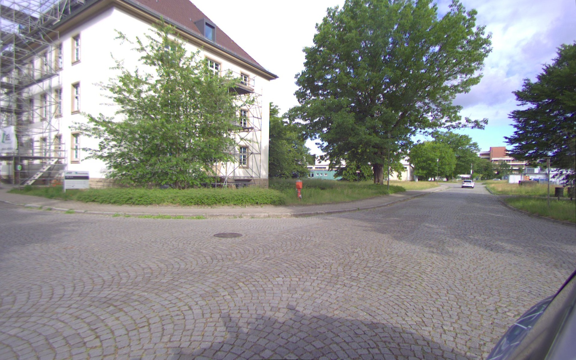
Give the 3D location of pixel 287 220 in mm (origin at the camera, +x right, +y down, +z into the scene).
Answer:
(134, 1554, 11092)

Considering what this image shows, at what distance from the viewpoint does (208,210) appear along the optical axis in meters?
12.5

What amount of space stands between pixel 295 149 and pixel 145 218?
2063 inches

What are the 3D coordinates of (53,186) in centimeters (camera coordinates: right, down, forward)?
(-1640, 68, 2117)

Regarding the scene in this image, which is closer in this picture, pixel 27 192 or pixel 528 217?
pixel 528 217

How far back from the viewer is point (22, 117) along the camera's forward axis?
2545cm

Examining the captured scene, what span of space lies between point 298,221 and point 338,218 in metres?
1.60

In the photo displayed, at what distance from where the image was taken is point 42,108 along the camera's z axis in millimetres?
25365

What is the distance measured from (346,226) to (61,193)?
15810mm

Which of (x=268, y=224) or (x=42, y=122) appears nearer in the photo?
(x=268, y=224)

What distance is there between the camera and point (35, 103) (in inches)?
1023

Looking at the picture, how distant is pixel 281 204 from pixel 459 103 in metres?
18.6

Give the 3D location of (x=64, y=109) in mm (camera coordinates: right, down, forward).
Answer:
(-16741, -4969, 22748)

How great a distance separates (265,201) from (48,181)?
20.7m

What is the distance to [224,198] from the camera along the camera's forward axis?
13.7 m

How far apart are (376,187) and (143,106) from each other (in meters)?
19.0

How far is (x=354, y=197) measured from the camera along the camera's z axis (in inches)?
745

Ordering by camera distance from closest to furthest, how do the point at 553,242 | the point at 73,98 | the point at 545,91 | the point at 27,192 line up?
the point at 553,242 → the point at 545,91 → the point at 27,192 → the point at 73,98

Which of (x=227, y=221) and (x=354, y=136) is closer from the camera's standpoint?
(x=227, y=221)

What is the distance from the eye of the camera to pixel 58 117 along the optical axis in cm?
2335

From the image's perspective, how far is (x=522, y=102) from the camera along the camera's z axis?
66.6 feet

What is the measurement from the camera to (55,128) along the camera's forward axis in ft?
77.8

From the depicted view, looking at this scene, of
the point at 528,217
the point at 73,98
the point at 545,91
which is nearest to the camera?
the point at 528,217
